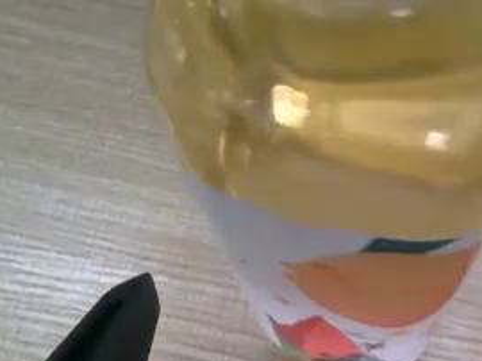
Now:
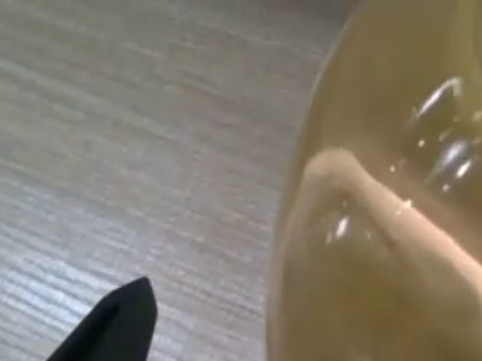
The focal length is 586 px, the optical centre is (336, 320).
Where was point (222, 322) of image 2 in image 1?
[174, 189]
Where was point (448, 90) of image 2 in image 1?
out of view
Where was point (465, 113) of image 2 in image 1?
out of view
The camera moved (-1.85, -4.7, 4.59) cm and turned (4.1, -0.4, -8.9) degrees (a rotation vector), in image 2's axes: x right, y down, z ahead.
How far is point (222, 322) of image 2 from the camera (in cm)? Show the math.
In image 1: (174, 189)
Lens distortion: small
With the camera's turn undone = (174, 189) rotated by (-4.1, 0.4, 8.9) degrees = (199, 210)
Parallax in y = 210 - 322 = -112 px
Pixels from centre = 210 - 320 = -110 px
Depth = (focal length * move down - pixels from centre * move ahead) / parallax = (586 * (-4.7) - (-110) * 4.59) / (-112) = (-2754.2 - (-504.9)) / (-112) = -2249.3 / (-112) = 20.1 cm
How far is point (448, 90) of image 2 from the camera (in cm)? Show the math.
In image 1: out of view, so can't triangulate
Depth by eye ~ 23.3 cm
